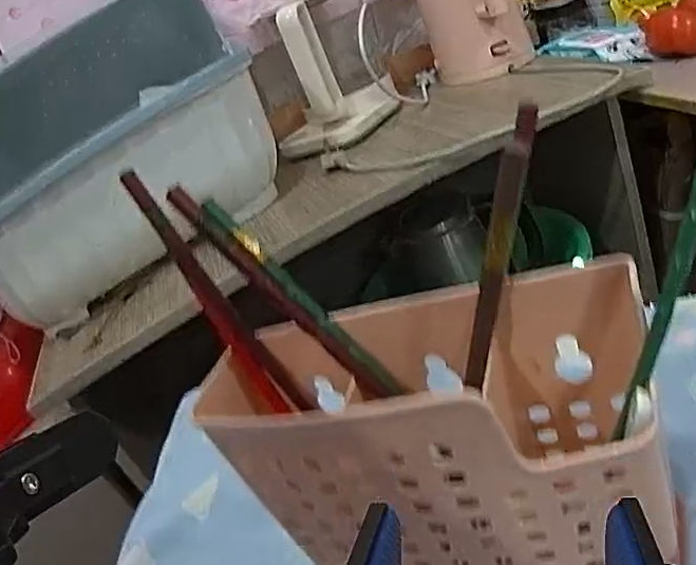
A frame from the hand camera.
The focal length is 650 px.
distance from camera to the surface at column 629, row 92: 75 cm
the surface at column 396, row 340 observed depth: 29 cm
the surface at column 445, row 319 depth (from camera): 27 cm
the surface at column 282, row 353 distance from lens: 31 cm
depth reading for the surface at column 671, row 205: 91 cm
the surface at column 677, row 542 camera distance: 27 cm
